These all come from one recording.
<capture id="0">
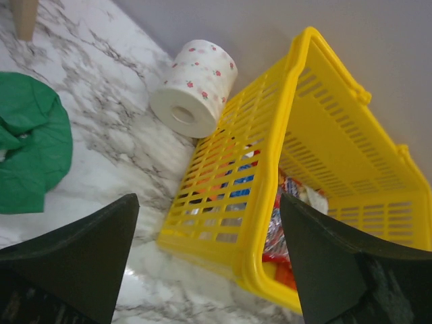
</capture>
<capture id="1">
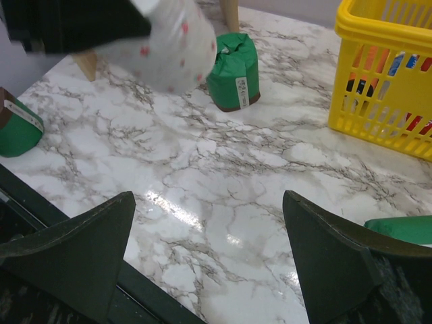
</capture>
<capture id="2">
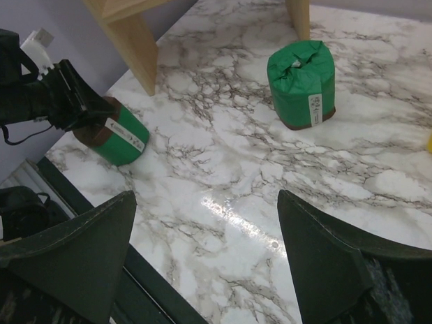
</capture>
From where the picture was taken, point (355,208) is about 416mm away.
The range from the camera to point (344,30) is 610mm.
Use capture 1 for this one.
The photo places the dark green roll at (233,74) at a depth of 471mm.
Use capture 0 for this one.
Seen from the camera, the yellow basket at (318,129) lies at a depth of 460mm.
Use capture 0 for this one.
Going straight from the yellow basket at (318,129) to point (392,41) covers 163mm.
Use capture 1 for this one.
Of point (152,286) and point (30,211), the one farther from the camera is point (30,211).
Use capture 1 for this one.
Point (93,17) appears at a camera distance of 180mm.
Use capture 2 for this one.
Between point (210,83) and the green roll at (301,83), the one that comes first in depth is the green roll at (301,83).
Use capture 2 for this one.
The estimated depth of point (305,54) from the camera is 446mm.
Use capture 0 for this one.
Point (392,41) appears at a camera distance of 345mm.
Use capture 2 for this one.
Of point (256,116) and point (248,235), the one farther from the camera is point (256,116).
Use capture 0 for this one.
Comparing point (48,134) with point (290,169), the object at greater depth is point (290,169).
